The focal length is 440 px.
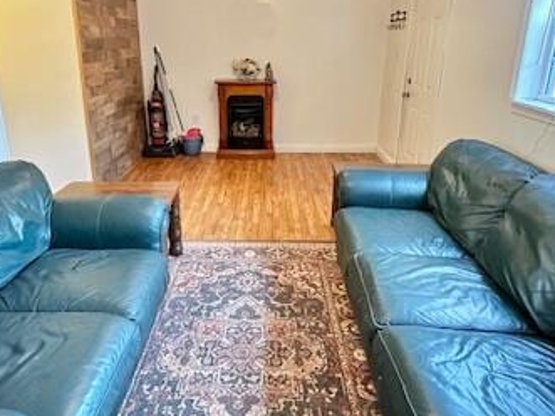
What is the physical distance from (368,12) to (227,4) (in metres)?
1.67

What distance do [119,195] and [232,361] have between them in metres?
1.01

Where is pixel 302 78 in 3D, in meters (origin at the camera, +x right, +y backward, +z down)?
(0.30, -5.37, -1.63)

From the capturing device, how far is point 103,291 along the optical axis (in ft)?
5.68

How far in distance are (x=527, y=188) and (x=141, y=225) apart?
69.6 inches

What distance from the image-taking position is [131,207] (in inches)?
84.4

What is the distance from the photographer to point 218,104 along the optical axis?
211 inches

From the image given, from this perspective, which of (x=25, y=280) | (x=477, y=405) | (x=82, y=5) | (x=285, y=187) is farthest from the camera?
(x=285, y=187)

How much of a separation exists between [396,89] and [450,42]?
1.36 m

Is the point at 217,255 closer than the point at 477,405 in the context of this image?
No

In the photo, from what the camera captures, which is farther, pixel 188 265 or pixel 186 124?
pixel 186 124

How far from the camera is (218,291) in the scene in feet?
8.27

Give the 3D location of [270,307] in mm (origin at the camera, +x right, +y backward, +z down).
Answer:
(-45, -2393, 523)

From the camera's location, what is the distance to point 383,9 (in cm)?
508

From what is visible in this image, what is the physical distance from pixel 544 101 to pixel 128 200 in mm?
2321

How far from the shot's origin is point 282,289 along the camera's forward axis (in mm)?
2556

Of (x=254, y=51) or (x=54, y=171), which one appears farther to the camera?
(x=254, y=51)

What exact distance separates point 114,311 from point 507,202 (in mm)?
1768

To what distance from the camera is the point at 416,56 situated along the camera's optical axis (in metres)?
4.23

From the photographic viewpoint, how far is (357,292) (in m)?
1.95

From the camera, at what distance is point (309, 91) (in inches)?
214

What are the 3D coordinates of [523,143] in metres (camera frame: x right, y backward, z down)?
(1.39, -2.54, -0.38)

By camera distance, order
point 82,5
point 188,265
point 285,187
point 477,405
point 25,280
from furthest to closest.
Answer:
1. point 285,187
2. point 82,5
3. point 188,265
4. point 25,280
5. point 477,405
